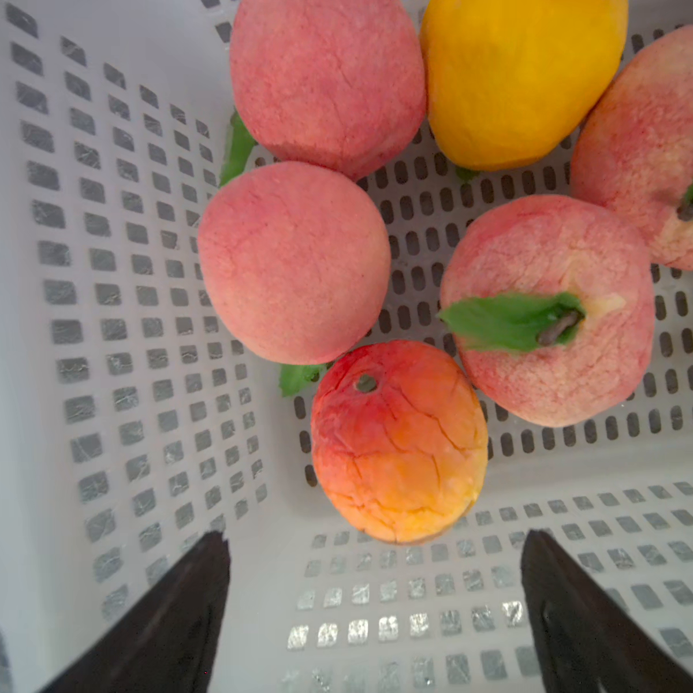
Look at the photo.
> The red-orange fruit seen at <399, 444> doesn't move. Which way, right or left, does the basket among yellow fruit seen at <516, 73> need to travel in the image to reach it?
left
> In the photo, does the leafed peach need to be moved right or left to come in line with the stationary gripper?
left
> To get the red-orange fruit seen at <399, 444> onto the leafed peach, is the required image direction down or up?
up
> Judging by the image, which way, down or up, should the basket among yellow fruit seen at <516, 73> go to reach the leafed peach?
down
